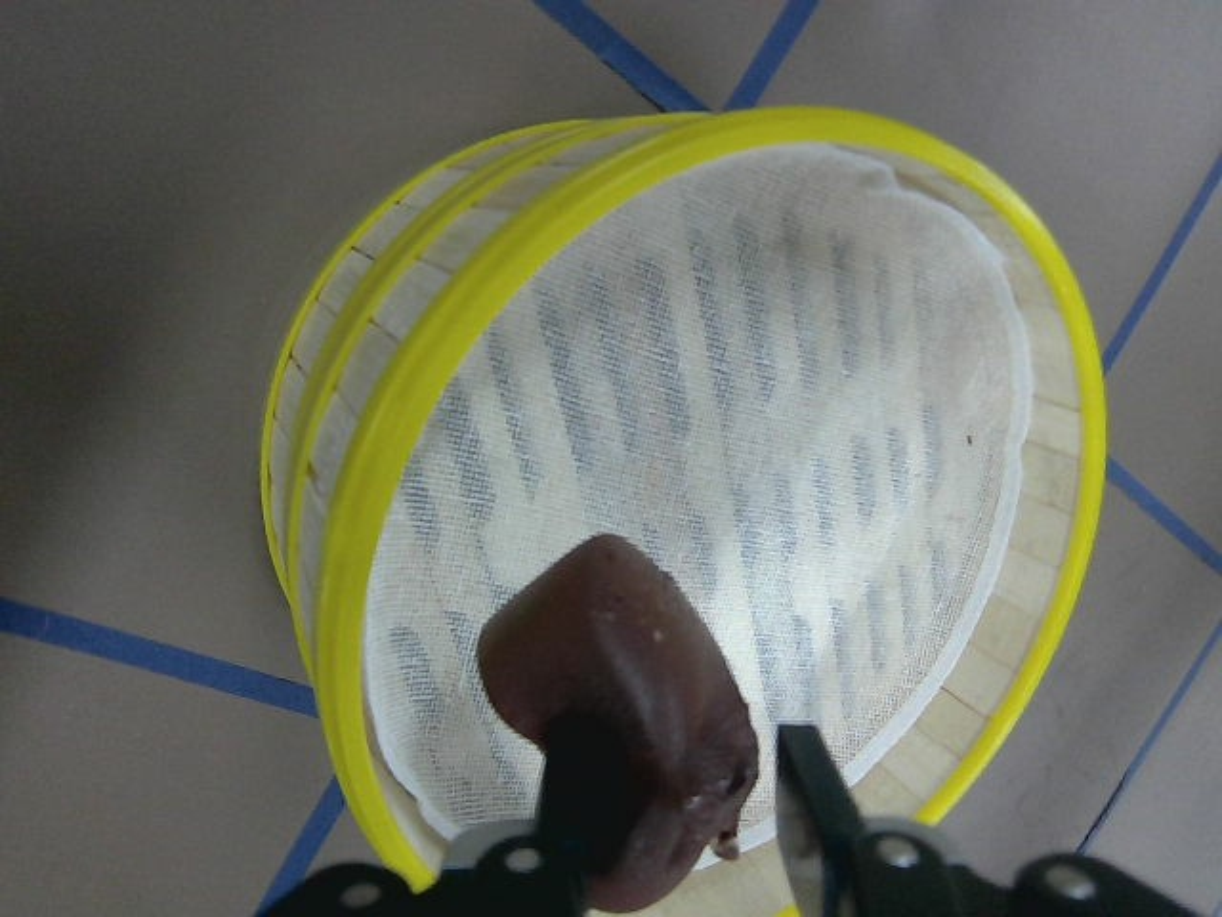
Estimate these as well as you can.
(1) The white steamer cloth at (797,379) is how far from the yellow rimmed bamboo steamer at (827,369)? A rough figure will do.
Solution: 1cm
